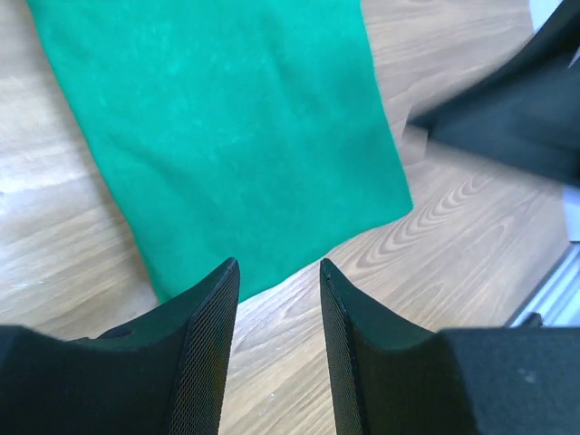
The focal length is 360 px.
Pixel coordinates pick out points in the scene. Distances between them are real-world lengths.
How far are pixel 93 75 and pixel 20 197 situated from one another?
7.4 cm

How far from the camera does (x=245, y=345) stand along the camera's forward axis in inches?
9.73

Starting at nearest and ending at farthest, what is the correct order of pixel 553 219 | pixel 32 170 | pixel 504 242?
pixel 32 170 < pixel 504 242 < pixel 553 219

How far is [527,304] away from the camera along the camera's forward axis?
489mm

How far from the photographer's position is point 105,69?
0.192m

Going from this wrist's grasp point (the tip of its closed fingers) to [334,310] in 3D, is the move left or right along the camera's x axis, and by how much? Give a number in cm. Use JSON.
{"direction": "right", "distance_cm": 1.7}

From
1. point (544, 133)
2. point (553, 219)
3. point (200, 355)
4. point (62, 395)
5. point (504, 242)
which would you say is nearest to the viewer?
point (62, 395)

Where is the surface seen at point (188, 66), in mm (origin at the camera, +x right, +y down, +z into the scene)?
(-64, -96, 218)

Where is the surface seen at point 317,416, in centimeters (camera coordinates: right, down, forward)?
(2.0, 15.6, 28.2)

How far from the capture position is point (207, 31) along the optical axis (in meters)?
0.224

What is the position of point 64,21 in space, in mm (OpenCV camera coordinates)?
(-117, -103, 180)

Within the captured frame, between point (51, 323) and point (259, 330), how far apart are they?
12.6 centimetres

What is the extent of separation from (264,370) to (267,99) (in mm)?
194

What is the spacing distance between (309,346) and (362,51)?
0.830 ft

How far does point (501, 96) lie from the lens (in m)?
0.151

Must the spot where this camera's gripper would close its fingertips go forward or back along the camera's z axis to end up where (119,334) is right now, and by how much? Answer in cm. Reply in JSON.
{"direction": "back", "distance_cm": 7.7}

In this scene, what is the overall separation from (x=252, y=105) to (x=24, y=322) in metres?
0.183

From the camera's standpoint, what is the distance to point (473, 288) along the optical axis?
412 millimetres

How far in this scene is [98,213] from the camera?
197mm

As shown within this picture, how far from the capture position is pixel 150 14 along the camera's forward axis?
0.204 metres

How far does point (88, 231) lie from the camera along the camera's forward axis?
0.638 ft

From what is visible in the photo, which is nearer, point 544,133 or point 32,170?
point 544,133

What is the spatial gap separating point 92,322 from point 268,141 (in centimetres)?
15.8

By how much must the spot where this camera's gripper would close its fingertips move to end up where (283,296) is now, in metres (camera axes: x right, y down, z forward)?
(0.000, 0.037, 0.116)

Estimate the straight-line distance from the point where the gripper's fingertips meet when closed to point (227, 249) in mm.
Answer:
94

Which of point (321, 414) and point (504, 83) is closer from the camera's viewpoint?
point (504, 83)

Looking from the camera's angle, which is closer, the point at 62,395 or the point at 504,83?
the point at 62,395
